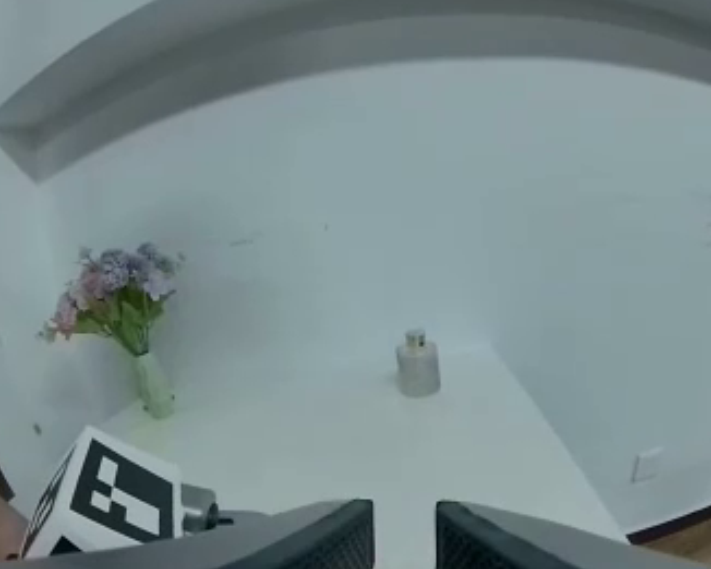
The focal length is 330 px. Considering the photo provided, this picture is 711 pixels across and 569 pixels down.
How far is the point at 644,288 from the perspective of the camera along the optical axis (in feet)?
1.822

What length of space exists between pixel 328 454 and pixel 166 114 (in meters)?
0.748

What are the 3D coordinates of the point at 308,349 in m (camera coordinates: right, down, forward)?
(-0.099, 0.133, 0.676)

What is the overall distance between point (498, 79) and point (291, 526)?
72.8 centimetres

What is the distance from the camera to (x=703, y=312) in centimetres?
53.1

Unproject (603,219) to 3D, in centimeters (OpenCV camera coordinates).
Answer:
(48.6, -15.1, 55.8)

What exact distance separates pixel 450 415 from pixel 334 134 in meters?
0.536

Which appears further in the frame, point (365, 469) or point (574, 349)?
point (574, 349)

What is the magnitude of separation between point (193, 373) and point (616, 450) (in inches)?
41.64

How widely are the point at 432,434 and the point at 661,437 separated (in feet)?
2.421

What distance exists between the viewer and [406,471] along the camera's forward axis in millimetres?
332

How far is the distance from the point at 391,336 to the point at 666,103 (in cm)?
79.2

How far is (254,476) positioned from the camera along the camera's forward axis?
373 millimetres

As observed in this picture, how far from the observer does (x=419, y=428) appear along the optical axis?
412 mm

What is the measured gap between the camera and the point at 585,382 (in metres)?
0.597

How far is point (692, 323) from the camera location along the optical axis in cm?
53.9

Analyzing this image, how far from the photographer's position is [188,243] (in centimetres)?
68.6

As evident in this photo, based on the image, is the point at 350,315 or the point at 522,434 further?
the point at 350,315

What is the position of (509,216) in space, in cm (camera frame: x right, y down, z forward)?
(28.6, -13.6, 58.9)

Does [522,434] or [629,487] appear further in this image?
[629,487]

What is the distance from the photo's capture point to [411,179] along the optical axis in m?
0.609
